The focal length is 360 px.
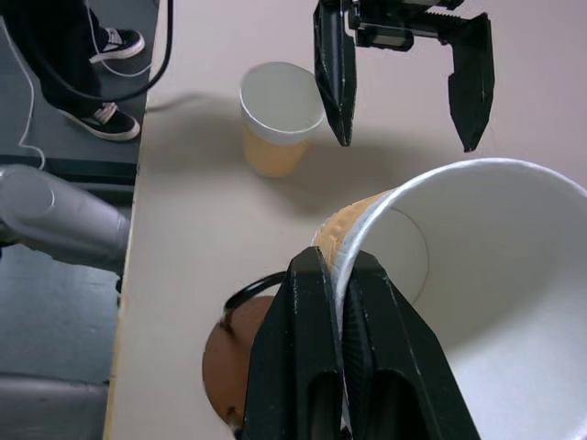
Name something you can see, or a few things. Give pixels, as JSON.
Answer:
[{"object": "cup wall", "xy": [495, 302]}]

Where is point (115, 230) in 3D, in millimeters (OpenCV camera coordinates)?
(-216, 13, 451)

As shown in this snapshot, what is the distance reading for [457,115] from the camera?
0.206 metres

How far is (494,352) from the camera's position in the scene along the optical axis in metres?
0.115

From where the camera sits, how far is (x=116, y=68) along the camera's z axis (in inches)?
46.15

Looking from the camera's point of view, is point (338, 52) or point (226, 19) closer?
point (338, 52)

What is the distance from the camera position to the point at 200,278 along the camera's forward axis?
0.298 meters

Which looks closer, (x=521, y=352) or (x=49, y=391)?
(x=521, y=352)

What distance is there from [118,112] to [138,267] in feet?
3.107

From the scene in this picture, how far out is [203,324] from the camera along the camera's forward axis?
0.936ft

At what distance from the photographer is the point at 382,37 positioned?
0.206 m

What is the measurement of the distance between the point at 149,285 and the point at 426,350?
26.4 cm

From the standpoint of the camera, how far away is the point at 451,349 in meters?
0.124

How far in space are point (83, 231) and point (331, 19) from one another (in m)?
0.365

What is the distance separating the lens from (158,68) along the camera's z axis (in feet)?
1.211

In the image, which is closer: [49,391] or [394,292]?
[394,292]

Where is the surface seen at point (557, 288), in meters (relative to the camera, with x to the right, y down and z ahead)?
(0.079, 0.020, 0.105)

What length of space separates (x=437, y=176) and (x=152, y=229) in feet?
0.895
